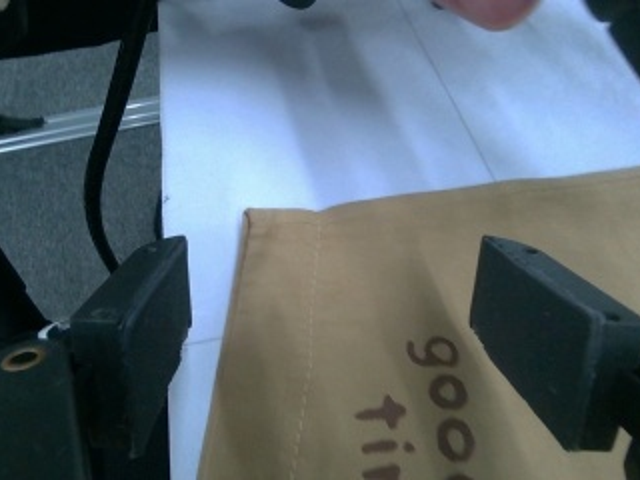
[request] Estimate depth: the metal rail at (69, 125).
[reply] About 0.996 meters.
[request] From this vantage point, how far off is point (195, 441)?
[reply] About 0.103 meters.
[request] Tell me the distance between point (443, 73) and the metal rail at (69, 125).
[reply] About 1.072 meters.
[request] What's the distance from my viewpoint to point (135, 231)?
[reply] About 0.869 meters.
[request] What's the camera's distance to point (299, 35)?
[reply] About 0.179 meters.
[request] In terms of distance to the camera, which is greater: point (313, 125) or point (497, 443)?
[reply] Point (313, 125).
[request] What's the length of the vector from point (497, 443) to point (313, 125)?
[reply] About 0.111 meters.
[request] I'd like the distance from the camera to point (465, 57).
[reply] About 0.172 meters.
